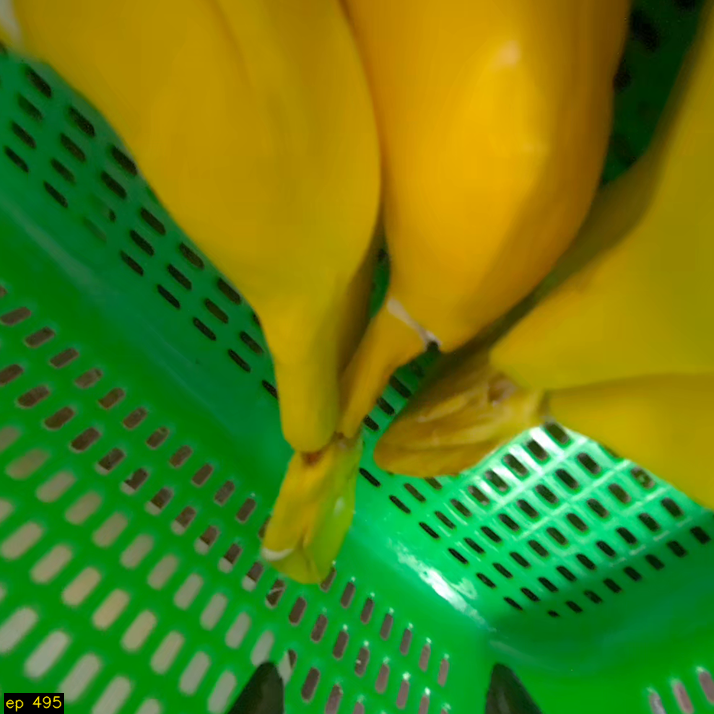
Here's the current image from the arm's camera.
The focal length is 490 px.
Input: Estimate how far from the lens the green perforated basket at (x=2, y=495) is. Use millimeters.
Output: 103
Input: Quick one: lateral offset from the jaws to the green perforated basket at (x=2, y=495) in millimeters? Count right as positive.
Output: -81
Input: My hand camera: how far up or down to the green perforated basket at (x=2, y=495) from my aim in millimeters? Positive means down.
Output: -26
